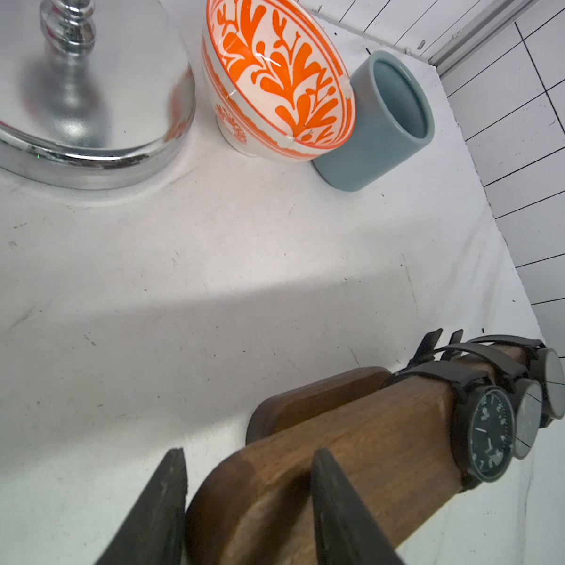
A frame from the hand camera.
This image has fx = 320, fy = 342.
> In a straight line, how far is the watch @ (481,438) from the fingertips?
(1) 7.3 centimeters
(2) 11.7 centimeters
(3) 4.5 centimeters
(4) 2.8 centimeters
2
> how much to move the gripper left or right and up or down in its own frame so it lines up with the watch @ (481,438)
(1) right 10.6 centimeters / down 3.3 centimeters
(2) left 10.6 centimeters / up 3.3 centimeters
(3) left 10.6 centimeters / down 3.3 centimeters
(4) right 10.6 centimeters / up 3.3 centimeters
1
